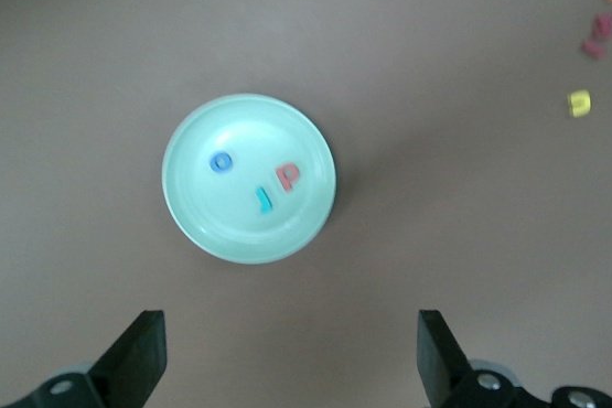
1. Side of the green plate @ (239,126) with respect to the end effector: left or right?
left
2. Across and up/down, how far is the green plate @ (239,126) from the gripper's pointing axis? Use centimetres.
8.4 to the left and 7.0 up
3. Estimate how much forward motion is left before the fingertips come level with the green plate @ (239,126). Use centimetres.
34.3
